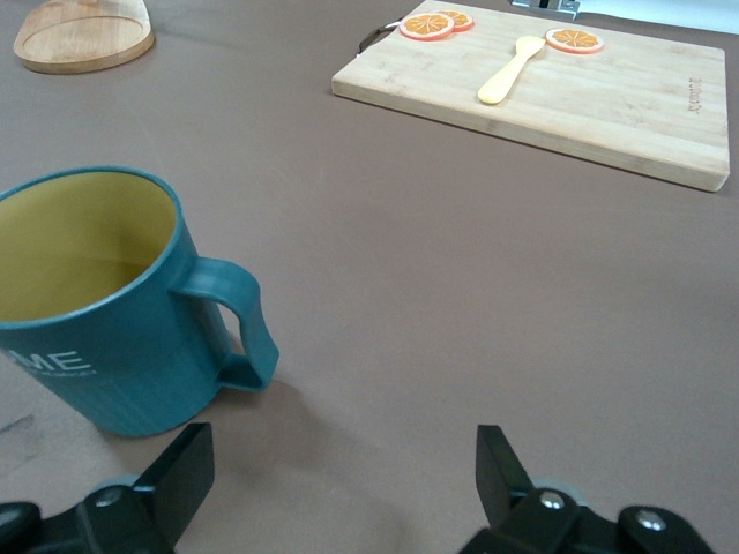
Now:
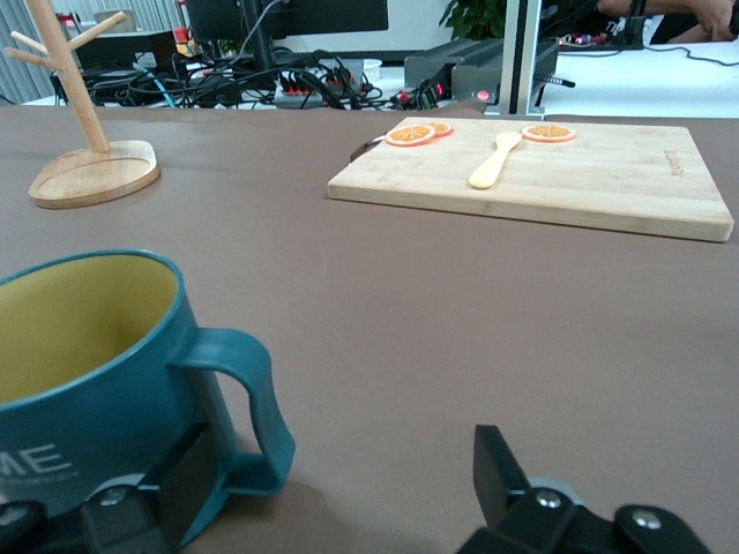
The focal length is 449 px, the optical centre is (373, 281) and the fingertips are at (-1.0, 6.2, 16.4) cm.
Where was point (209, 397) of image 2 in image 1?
[205, 313]
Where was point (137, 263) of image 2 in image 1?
[139, 183]
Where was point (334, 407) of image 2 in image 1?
[317, 318]
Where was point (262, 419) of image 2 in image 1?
[250, 339]
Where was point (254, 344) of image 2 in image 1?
[245, 276]
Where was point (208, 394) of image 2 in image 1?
[204, 310]
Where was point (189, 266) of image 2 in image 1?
[187, 158]
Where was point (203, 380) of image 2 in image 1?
[200, 301]
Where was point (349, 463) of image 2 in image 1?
[326, 370]
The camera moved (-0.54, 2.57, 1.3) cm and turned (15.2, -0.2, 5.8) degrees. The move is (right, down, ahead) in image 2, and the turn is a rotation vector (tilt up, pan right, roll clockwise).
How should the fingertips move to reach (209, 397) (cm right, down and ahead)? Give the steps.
Same point in image 1: (205, 313)
Lens distortion: small
With the camera's turn undone = (205, 313) rotated by (-15.2, 0.2, -5.8) degrees = (207, 456)
Disparity in y = 456 - 397 = 59 px
Pixels from centre = 456 - 281 = 175 px
Depth = (focal length × move down - pixels from centre × move ahead) / disparity = (449 × 2.57 - 175 × 1.3) / 59 = (1153.93 - 227.5) / 59 = 926.43 / 59 = 15.7 cm
Right of the camera = (x - centre x) × depth / focal length = (209 - 373) × 15.7 / 449 = -5.7 cm
Down from the camera = (y - centre y) × depth / focal length = (397 - 281) × 15.7 / 449 = 4.1 cm
From the fingertips = (right, down, depth) - fingertips = (-5.7, 4.1, 15.7) - (-1.0, 6.2, 16.4) = (-4.7, -2.1, -0.7) cm
Between the fingers? no
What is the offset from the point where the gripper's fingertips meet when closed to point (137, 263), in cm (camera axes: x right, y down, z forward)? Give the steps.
Same point in image 1: (139, 183)
Lens distortion: small
With the camera's turn undone = (139, 183) rotated by (-15.2, 0.2, -5.8) degrees = (142, 327)
Disparity in y = 327 - 263 = 64 px
Pixels from centre = 327 - 281 = 46 px
Depth = (focal length × move down - pixels from centre × move ahead) / disparity = (449 × 2.57 - 46 × 1.3) / 64 = (1153.93 - 59.8) / 64 = 1094.13 / 64 = 17.1 cm
Right of the camera = (x - centre x) × depth / focal length = (137 - 373) × 17.1 / 449 = -9.0 cm
Down from the camera = (y - centre y) × depth / focal length = (263 - 281) × 17.1 / 449 = -0.7 cm
From the fingertips = (right, down, depth) - fingertips = (-9.0, -0.7, 17.1) - (-1.0, 6.2, 16.4) = (-8.0, -6.9, 0.7) cm
Between the fingers? no
